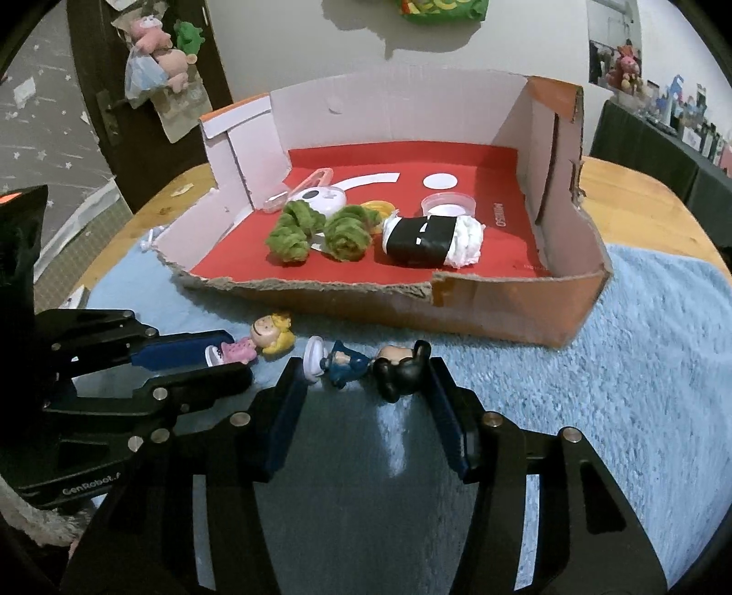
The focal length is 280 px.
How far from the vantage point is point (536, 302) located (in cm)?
8.8

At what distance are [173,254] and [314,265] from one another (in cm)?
12.3

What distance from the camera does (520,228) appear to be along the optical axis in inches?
6.97

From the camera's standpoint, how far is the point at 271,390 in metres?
0.090

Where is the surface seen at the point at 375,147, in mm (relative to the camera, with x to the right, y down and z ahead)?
(12, -153, 270)

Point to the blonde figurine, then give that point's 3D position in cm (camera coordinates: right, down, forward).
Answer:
(261, 345), at (-5.1, 2.6, 13.2)

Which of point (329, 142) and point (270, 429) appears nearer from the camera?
point (270, 429)

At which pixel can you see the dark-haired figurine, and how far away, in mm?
(366, 364), 116 mm

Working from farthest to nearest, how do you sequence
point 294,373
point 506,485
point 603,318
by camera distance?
point 603,318
point 294,373
point 506,485

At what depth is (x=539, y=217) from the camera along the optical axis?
181mm

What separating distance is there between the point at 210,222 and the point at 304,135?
148 mm

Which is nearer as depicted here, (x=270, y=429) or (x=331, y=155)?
(x=270, y=429)

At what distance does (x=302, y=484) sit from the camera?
0.326 feet

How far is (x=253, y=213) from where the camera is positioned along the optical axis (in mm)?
263

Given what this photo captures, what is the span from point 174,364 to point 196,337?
0.021 metres

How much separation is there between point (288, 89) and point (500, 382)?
1.074 feet

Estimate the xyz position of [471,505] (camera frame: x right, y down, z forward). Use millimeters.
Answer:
(43, 84, 82)

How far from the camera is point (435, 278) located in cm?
8.8

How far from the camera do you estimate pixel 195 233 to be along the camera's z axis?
0.210 metres
